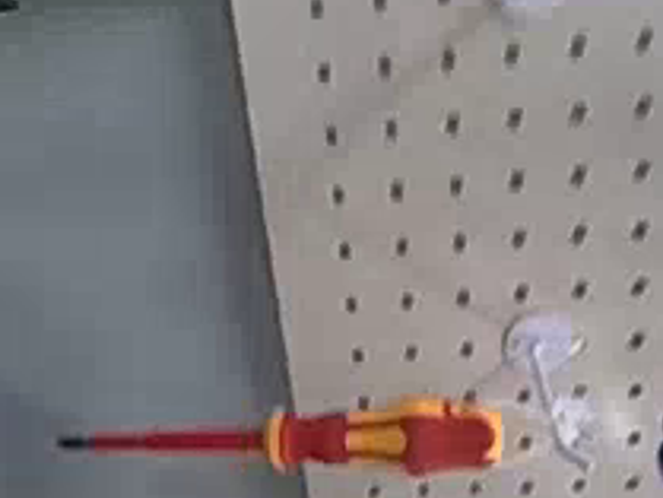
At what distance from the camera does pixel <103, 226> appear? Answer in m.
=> About 0.403 m
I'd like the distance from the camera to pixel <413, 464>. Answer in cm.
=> About 27.6 cm
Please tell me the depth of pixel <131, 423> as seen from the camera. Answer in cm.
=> About 43.8 cm
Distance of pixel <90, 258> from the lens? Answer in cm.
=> About 41.0 cm
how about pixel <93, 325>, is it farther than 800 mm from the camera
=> No
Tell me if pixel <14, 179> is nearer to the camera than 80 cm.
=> Yes
